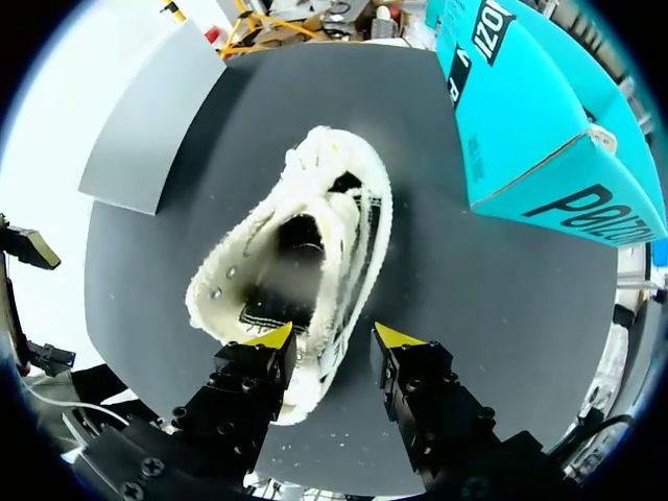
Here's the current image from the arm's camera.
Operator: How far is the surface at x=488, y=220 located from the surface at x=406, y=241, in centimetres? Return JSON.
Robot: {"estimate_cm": 9.4}
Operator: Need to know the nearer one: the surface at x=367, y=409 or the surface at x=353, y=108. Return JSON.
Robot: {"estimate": "surface at x=367, y=409"}
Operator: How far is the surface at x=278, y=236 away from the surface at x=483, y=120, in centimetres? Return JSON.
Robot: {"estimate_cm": 19.4}
